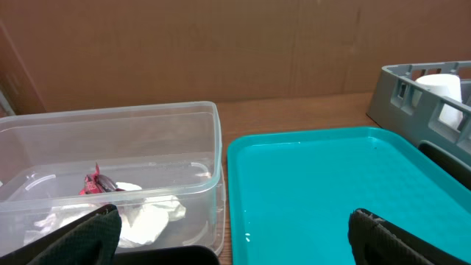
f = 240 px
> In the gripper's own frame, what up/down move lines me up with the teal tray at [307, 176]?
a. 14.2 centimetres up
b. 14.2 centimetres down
b
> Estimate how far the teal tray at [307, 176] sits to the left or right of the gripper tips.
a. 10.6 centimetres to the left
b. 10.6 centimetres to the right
b
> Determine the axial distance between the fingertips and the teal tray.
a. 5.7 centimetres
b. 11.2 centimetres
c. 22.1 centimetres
c
